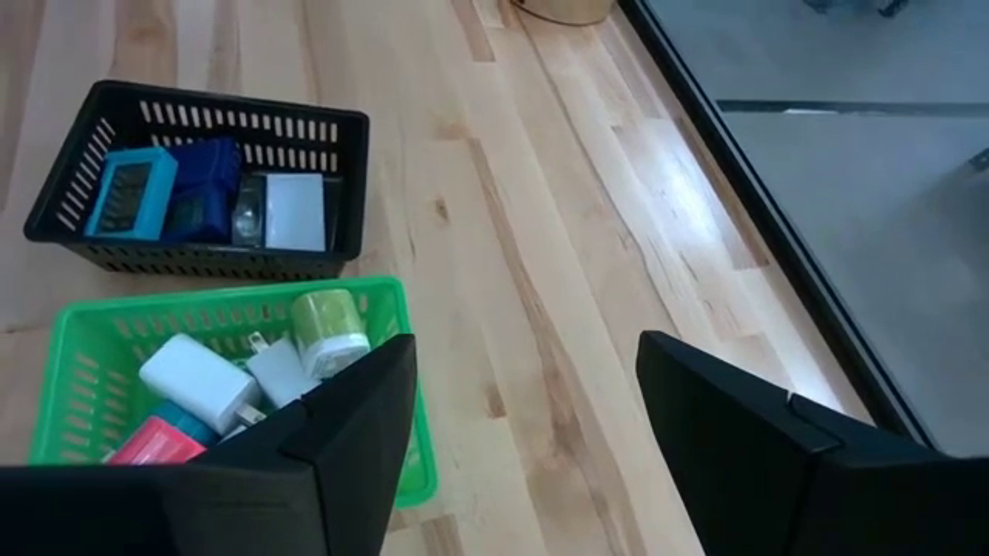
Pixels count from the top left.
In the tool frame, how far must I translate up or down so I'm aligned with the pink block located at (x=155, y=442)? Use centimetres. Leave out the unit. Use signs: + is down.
8.5
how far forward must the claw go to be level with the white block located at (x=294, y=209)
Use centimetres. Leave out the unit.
21.7
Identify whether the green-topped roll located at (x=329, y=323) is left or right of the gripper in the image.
left
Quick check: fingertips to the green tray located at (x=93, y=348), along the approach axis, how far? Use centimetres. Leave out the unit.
10.8
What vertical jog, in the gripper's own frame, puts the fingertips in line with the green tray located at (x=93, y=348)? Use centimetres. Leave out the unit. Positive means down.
5.7
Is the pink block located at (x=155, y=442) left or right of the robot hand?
left
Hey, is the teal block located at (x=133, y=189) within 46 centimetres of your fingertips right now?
yes
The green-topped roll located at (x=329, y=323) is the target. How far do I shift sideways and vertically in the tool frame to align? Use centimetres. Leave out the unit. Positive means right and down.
-8.8, 5.0
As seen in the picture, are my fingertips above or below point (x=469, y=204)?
below
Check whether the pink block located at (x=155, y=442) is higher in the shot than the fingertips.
no
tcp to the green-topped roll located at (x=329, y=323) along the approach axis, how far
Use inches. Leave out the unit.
4.7
